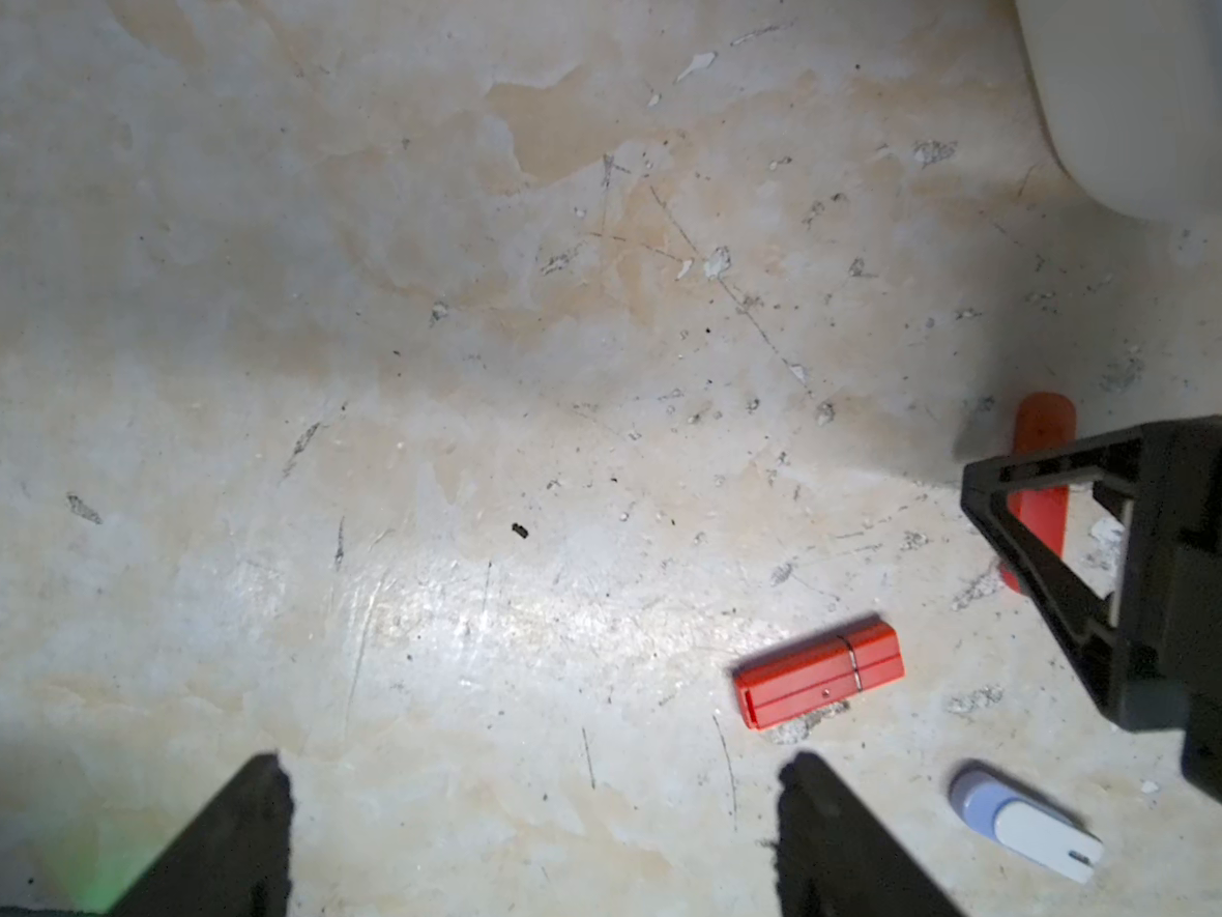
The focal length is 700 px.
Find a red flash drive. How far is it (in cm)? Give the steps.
Pixel: (851, 659)
Opposite edges: (739, 702), (898, 642)
Apparent span = √((898 - 739)² + (702 - 642)²) = 170 px
Real span ≈ 5.6 cm
Distance from the camera = focal length · real span / apparent span = 700 · 5.6 / 170 = 23.1 cm
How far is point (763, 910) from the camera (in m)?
0.240
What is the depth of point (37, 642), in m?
0.202
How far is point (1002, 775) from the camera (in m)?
0.246
